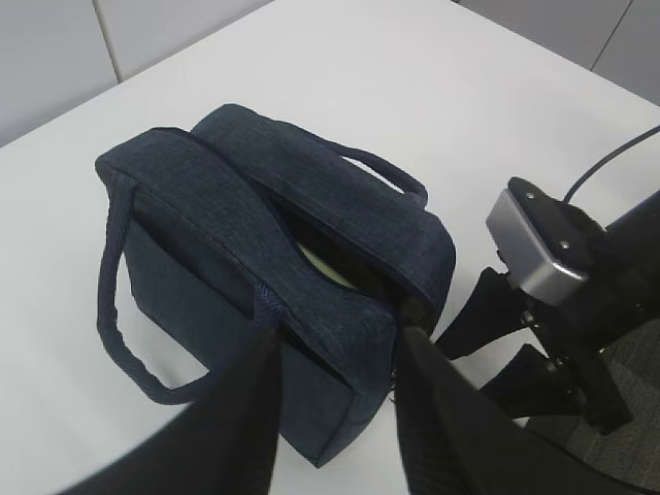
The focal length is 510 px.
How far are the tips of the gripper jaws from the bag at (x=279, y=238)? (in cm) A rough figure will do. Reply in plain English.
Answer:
The straight-line distance between the gripper tips and the bag at (x=279, y=238) is 17 centimetres.
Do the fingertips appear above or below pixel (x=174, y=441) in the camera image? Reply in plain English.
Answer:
In the camera image, the fingertips are above pixel (x=174, y=441).
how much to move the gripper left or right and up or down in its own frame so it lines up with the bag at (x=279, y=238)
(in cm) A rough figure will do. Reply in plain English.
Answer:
The alignment correction needed for the bag at (x=279, y=238) in the gripper's frame is 3 centimetres to the left and 3 centimetres down.
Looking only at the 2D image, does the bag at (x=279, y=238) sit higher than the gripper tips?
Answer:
Yes.
